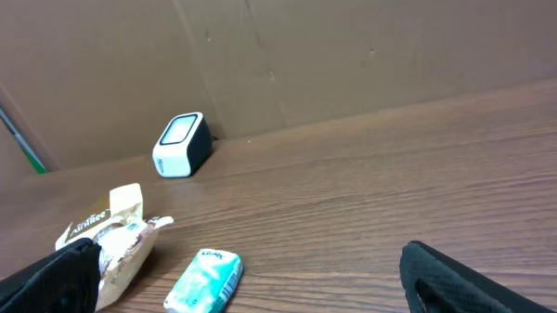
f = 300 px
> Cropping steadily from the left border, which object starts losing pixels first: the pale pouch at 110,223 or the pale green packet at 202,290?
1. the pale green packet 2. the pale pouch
2
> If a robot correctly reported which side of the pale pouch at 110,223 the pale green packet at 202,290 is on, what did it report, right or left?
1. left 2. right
2
